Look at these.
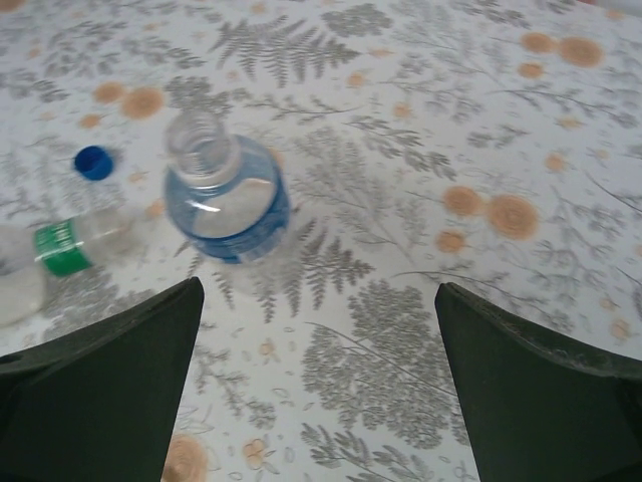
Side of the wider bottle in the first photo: left.
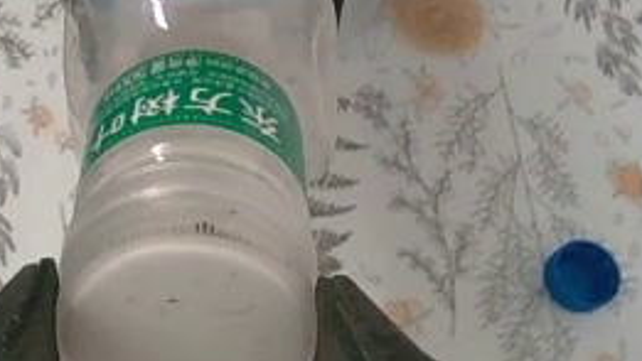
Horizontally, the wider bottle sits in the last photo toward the left.
